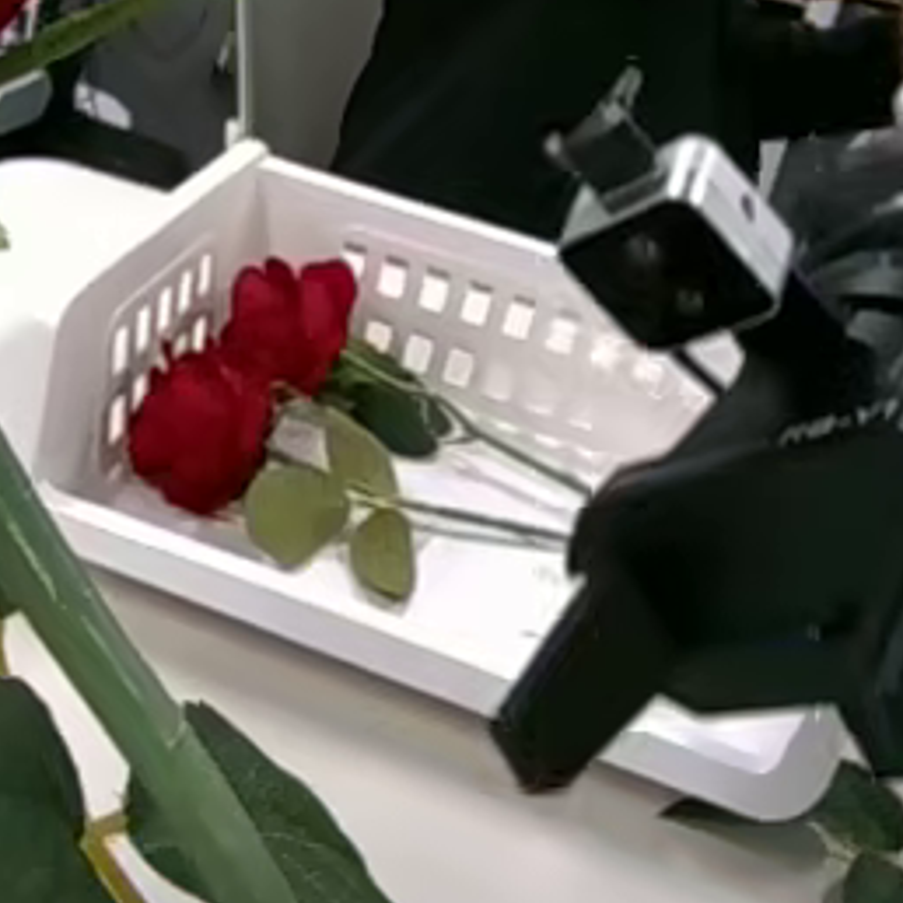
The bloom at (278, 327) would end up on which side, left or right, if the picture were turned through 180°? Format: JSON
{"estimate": "right"}
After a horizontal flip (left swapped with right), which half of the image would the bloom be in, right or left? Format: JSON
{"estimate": "right"}
